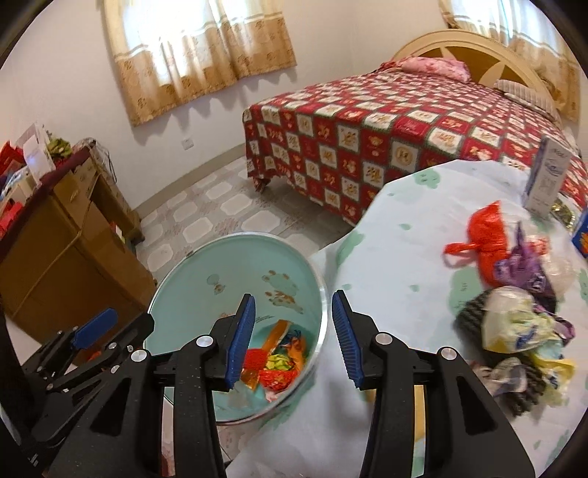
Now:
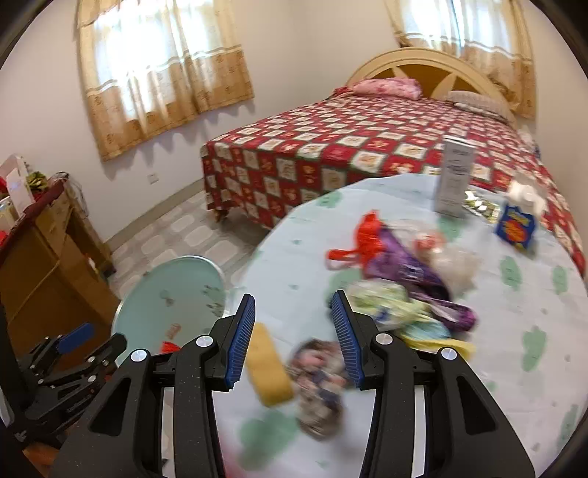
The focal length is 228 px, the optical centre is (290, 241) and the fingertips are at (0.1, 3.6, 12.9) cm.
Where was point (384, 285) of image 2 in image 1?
[522, 296]
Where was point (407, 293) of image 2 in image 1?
[532, 305]
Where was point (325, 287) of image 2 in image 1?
[447, 290]
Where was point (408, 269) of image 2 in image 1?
[536, 278]
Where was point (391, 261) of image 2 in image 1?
[526, 268]
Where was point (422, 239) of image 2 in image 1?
[535, 242]
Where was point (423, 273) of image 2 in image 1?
[545, 282]
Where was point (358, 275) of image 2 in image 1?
[477, 276]
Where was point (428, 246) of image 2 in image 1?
[541, 252]
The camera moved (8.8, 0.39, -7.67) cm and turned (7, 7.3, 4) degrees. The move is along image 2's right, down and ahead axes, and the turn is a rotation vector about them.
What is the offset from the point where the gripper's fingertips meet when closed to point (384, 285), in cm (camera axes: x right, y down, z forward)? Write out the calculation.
In image 1: (522, 296)
Lens distortion: too large to triangulate
Estimated depth ≈ 19.7 cm
Right of the camera ≈ 8.8 cm
Down from the camera ≈ 4.1 cm
From the fingertips = (right, down, depth) - fingertips = (8.8, 4.1, 19.7) - (0.1, 3.6, 12.9) = (8.7, 0.5, 6.8) cm
If I closed now, would that point be between the fingertips? no
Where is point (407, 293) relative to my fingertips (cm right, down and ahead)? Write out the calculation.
In image 1: (532, 305)
Lens distortion: too large to triangulate
Estimated depth ≈ 19.6 cm
Right of the camera ≈ 11.3 cm
Down from the camera ≈ 5.1 cm
From the fingertips = (right, down, depth) - fingertips = (11.3, 5.1, 19.6) - (0.1, 3.6, 12.9) = (11.2, 1.5, 6.7) cm
If I closed now, would that point be between the fingertips? no
